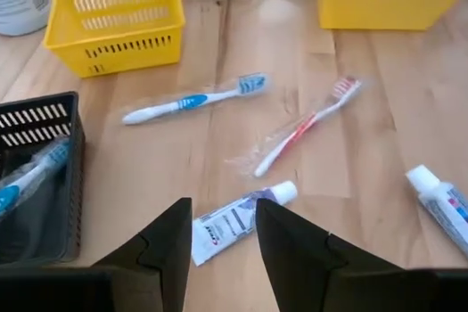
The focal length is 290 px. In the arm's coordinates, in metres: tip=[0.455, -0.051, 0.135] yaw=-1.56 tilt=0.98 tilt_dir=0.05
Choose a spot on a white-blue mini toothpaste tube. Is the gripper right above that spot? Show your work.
White-blue mini toothpaste tube: at (237, 221)
Spot straight below the gripper: (224, 292)
Error right in the picture ~ 0.013 m
Error up in the picture ~ 0.049 m
Picture right, in the arm's axes = (cos(yaw), sin(yaw)) = (cos(-1.56), sin(-1.56)) = (0.011, -1.000)
Picture up, in the arm's axes = (-sin(yaw), cos(yaw)) = (1.000, 0.011)
Move = error right * picture right + error up * picture up = 0.013 * (0.011, -1.000) + 0.049 * (1.000, 0.011) = (0.049, -0.012) m
Target = tip + move = (0.455, -0.051) + (0.049, -0.012) = (0.504, -0.063) m
Distance to move = sqrt(0.049**2 + (-0.012)**2) = 0.050 m
Lined up (within 0.02 m)? 0.050 >= 0.02, so no
